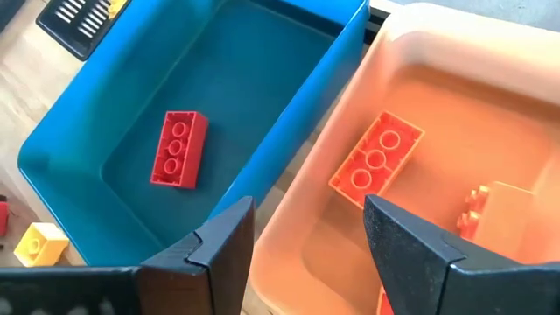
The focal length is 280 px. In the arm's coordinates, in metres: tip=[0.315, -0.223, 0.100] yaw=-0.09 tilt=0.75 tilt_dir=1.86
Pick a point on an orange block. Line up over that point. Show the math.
Orange block: at (376, 160)
Going straight down, the gripper lands at: (348, 229)
Offset right in the image ≈ 0.024 m
Offset up in the image ≈ 0.043 m
Image right, in the arm's axes = (cos(yaw), sin(yaw)) = (cos(-0.09), sin(-0.09)) = (0.996, -0.090)
Image up, in the arm's axes = (-sin(yaw), cos(yaw)) = (0.090, 0.996)
Move = offset right * image right + offset up * image up = 0.024 * (0.996, -0.090) + 0.043 * (0.090, 0.996) = (0.028, 0.041) m
New position = tip + move = (0.315, -0.223) + (0.028, 0.041) = (0.343, -0.182) m
Length of the move = sqrt(0.028^2 + 0.041^2) = 0.050 m
Lined up before moving (within 0.02 m)? 0.050 >= 0.02, so no
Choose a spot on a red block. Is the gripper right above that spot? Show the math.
Red block: at (185, 123)
Going straight down, the gripper lands at: (348, 229)
Offset right in the image ≈ -0.134 m
Offset up in the image ≈ 0.093 m
Image right, in the arm's axes = (cos(yaw), sin(yaw)) = (cos(-0.09), sin(-0.09)) = (0.996, -0.090)
Image up, in the arm's axes = (-sin(yaw), cos(yaw)) = (0.090, 0.996)
Move = offset right * image right + offset up * image up = -0.134 * (0.996, -0.090) + 0.093 * (0.090, 0.996) = (-0.125, 0.105) m
New position = tip + move = (0.315, -0.223) + (-0.125, 0.105) = (0.190, -0.118) m
Length of the move = sqrt((-0.125)^2 + 0.105^2) = 0.163 m
Lined up (within 0.02 m)? 0.163 >= 0.02, so no
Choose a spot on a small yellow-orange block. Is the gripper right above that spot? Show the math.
Small yellow-orange block: at (44, 243)
Going straight down, the gripper lands at: (348, 229)
Offset right in the image ≈ -0.276 m
Offset up in the image ≈ -0.010 m
Image right, in the arm's axes = (cos(yaw), sin(yaw)) = (cos(-0.09), sin(-0.09)) = (0.996, -0.090)
Image up, in the arm's axes = (-sin(yaw), cos(yaw)) = (0.090, 0.996)
Move = offset right * image right + offset up * image up = -0.276 * (0.996, -0.090) + (-0.010) * (0.090, 0.996) = (-0.276, 0.015) m
New position = tip + move = (0.315, -0.223) + (-0.276, 0.015) = (0.039, -0.208) m
Length of the move = sqrt((-0.276)^2 + 0.015^2) = 0.276 m
Lined up (within 0.02 m)? 0.276 >= 0.02, so no
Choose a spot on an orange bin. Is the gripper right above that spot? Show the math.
Orange bin: at (458, 73)
Going straight down, the gripper lands at: (348, 229)
Offset right in the image ≈ 0.084 m
Offset up in the image ≈ 0.102 m
Image right, in the arm's axes = (cos(yaw), sin(yaw)) = (cos(-0.09), sin(-0.09)) = (0.996, -0.090)
Image up, in the arm's axes = (-sin(yaw), cos(yaw)) = (0.090, 0.996)
Move = offset right * image right + offset up * image up = 0.084 * (0.996, -0.090) + 0.102 * (0.090, 0.996) = (0.093, 0.094) m
New position = tip + move = (0.315, -0.223) + (0.093, 0.094) = (0.408, -0.129) m
Length of the move = sqrt(0.093^2 + 0.094^2) = 0.132 m
Lined up (within 0.02 m)? 0.132 >= 0.02, so no
